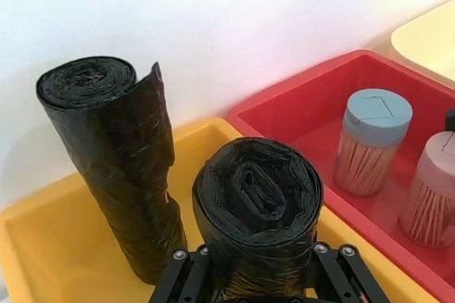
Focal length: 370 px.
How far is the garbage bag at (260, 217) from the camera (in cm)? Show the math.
Actual size: about 4.3 cm
Opposite edges: (195, 217), (318, 217)
Size in pixels = 318 - 195 = 123 px
Distance from the camera = focal length * actual size / size in pixels = 370 * 4.3 / 123 = 12.9 cm
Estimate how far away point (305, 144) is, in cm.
37.2
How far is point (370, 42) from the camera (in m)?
0.39
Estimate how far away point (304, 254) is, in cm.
13.0
